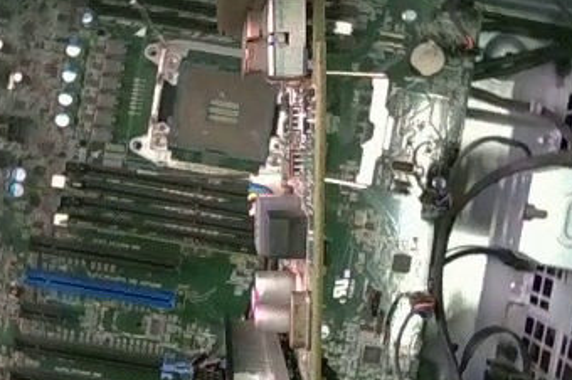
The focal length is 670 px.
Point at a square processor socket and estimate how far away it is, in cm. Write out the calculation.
Position in the image: (222, 111)
Edge pixels: (175, 104), (272, 122)
Span in pixels = sqrt((272 - 175)**2 + (122 - 104)**2) = 99 px
Physical span ~ 5.9 cm
Depth = focal length * physical span / span in pixels = 670 * 5.9 / 99 = 39.9 cm
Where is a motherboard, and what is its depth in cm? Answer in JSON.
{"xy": [110, 158], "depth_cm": 39.5}
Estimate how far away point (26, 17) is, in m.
0.391
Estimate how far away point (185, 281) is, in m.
0.399
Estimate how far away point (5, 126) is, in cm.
39.2
